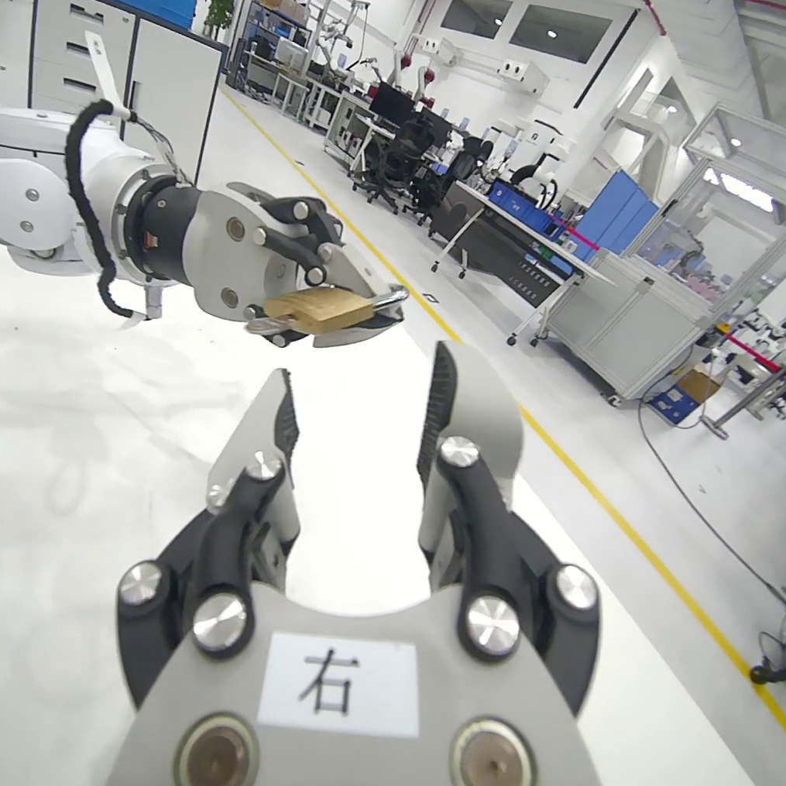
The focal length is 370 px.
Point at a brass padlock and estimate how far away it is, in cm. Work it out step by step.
Location: (315, 311)
Opposite edges: (280, 318), (369, 299)
Apparent size = √((369 - 280)² + (318 - 299)²) = 91 px
Actual size ≈ 4.2 cm
Depth = focal length · actual size / apparent size = 370 · 4.2 / 91 = 17.1 cm
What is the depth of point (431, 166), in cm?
476.2
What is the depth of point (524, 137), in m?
3.918
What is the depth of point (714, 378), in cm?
296.8
